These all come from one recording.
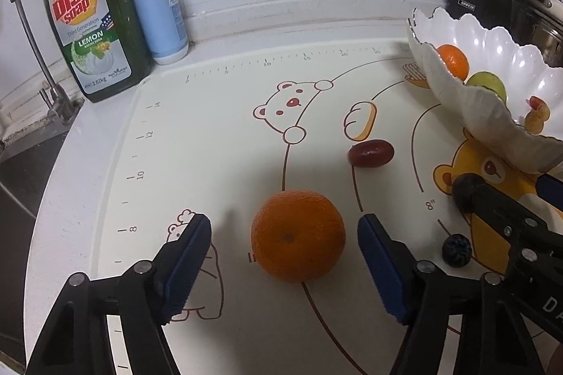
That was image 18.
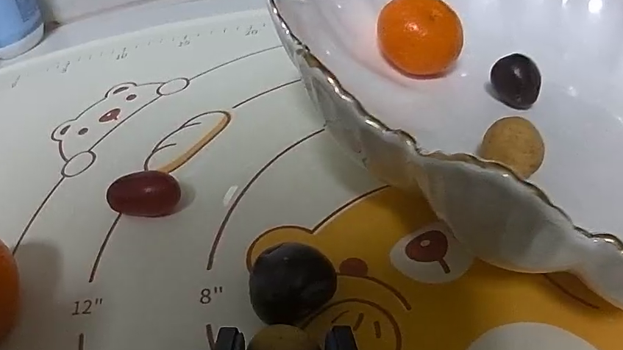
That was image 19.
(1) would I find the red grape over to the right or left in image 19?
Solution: Left
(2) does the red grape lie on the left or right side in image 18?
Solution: Right
